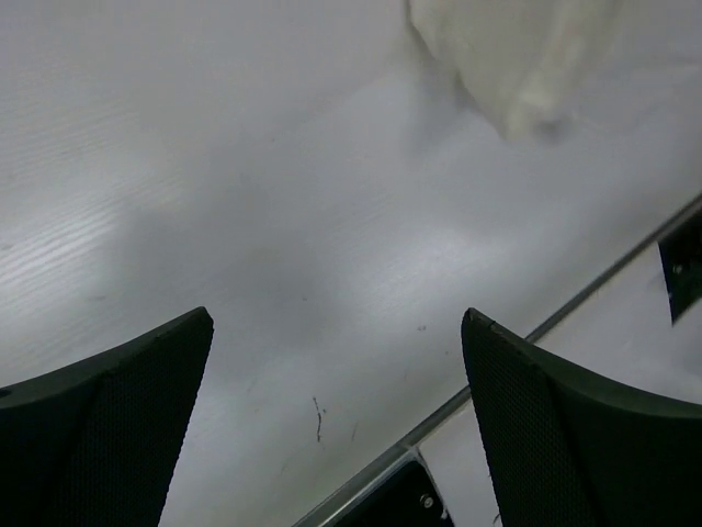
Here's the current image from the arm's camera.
Say whether the thin white fabric garment at [508, 63] is less than 80 centimetres from the pincer tips.
(A) Yes
(B) No
A
